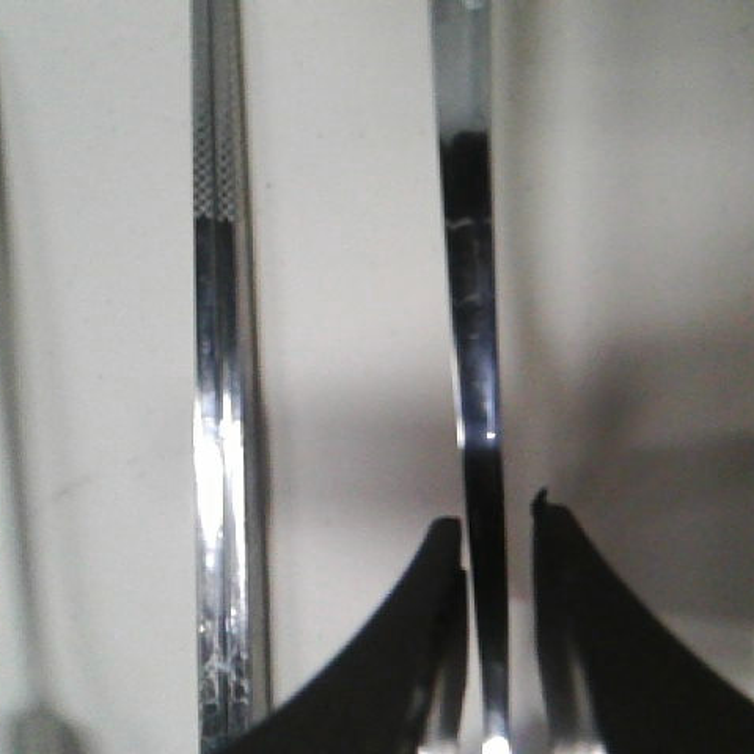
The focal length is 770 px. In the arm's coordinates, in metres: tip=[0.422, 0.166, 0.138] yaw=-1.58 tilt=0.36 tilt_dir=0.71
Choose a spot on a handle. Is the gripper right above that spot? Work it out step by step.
Handle: pixel (468, 314)
Going straight down, the gripper lands at: (506, 571)
Error right in the image ≈ 0.001 m
Error up in the image ≈ 0.039 m
Image right, in the arm's axes = (cos(yaw), sin(yaw)) = (cos(-1.58), sin(-1.58)) = (-0.009, -1.000)
Image up, in the arm's axes = (-sin(yaw), cos(yaw)) = (1.000, -0.009)
Move = error right * image right + error up * image up = 0.001 * (-0.009, -1.000) + 0.039 * (1.000, -0.009) = (0.039, -0.001) m
Target = tip + move = (0.422, 0.166) + (0.039, -0.001) = (0.461, 0.165) m
Distance to move = sqrt(0.039^2 + (-0.001)^2) = 0.039 m
Lined up (within 0.02 m)? 0.039 >= 0.02, so no
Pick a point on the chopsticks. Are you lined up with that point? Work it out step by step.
Chopsticks: pixel (217, 393)
Going straight down, the gripper lands at: (506, 571)
Error right in the image ≈ -0.056 m
Error up in the image ≈ 0.024 m
Image right, in the arm's axes = (cos(yaw), sin(yaw)) = (cos(-1.58), sin(-1.58)) = (-0.009, -1.000)
Image up, in the arm's axes = (-sin(yaw), cos(yaw)) = (1.000, -0.009)
Move = error right * image right + error up * image up = -0.056 * (-0.009, -1.000) + 0.024 * (1.000, -0.009) = (0.025, 0.056) m
Target = tip + move = (0.422, 0.166) + (0.025, 0.056) = (0.447, 0.222) m
Distance to move = sqrt(0.025^2 + 0.056^2) = 0.061 m
Lined up (within 0.02 m)? 0.061 >= 0.02, so no
